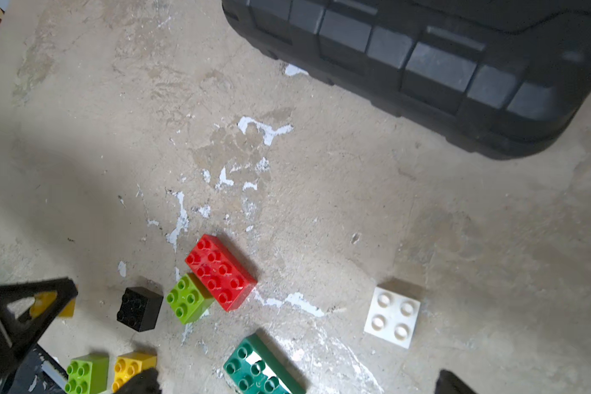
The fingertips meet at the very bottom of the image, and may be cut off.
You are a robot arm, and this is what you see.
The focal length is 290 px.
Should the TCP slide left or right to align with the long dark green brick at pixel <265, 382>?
Left
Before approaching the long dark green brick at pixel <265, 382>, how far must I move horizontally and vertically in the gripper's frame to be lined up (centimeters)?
2.1 centimeters left and 11.5 centimeters down
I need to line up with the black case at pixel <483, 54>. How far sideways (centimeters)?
10.4 centimeters right
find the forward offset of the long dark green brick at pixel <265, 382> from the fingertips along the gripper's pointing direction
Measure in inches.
3.4 inches
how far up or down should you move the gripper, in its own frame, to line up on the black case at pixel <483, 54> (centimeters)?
9.6 centimeters up
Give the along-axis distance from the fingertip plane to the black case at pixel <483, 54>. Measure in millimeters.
117 millimeters
